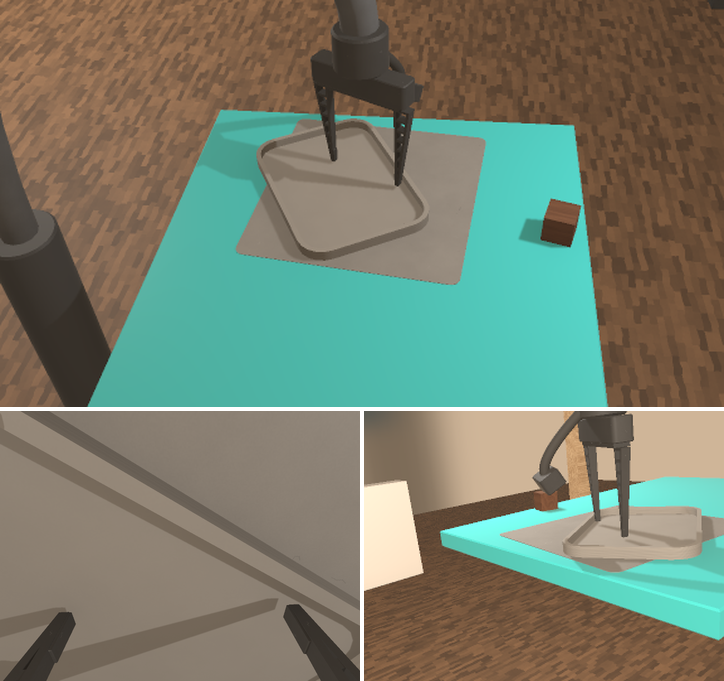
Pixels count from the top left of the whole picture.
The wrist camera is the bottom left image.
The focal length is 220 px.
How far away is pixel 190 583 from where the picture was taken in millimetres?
99

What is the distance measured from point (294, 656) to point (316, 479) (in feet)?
0.35

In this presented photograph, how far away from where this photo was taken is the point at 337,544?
9.5 centimetres

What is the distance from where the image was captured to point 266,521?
8.7 centimetres

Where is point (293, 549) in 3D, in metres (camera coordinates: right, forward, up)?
(0.049, 0.095, -0.002)

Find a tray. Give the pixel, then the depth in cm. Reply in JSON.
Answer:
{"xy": [142, 571], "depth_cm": 9.4}

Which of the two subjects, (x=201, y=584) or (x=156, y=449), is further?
(x=201, y=584)

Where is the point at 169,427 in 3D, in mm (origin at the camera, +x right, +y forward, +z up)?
(-3, 69, 37)

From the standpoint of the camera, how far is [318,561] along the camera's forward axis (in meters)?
0.10

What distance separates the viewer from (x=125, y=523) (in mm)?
82

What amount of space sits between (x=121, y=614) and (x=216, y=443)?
0.09 meters

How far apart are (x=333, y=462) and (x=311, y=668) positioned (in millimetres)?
128

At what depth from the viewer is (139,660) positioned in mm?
128

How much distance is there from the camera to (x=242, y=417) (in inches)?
2.69

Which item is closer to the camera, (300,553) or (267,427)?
(267,427)

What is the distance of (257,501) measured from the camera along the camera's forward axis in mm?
83

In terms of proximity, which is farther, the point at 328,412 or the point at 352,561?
the point at 352,561

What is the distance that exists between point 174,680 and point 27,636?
0.290 feet
